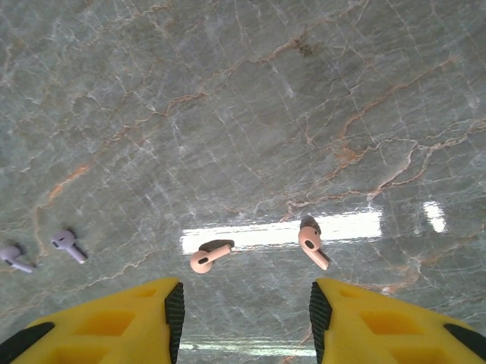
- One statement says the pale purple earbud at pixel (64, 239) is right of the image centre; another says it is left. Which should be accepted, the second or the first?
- the second
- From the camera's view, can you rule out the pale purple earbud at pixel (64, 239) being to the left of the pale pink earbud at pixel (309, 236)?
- no
